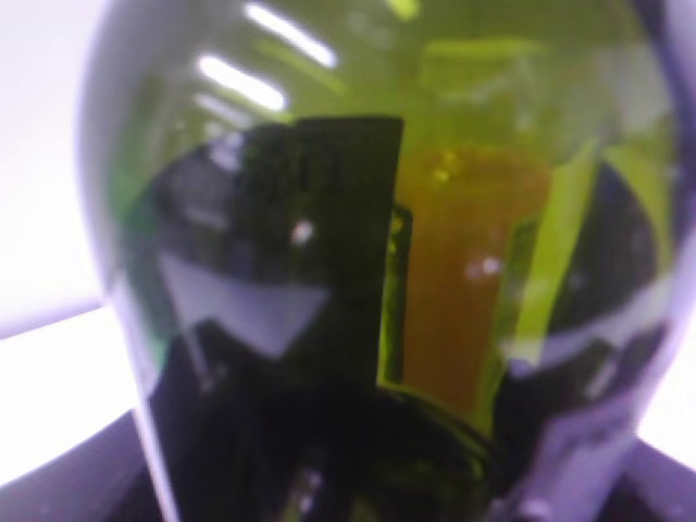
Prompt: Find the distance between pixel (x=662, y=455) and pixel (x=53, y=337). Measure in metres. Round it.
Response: Approximately 0.27 metres.

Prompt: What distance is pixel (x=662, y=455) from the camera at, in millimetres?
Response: The depth is 76 millimetres.

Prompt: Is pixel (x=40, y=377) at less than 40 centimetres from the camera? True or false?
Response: true

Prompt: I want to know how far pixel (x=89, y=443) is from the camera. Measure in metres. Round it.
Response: That's 0.08 metres.

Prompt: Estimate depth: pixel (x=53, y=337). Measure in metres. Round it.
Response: It's 0.27 metres away.

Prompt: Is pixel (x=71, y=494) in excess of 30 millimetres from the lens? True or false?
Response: true

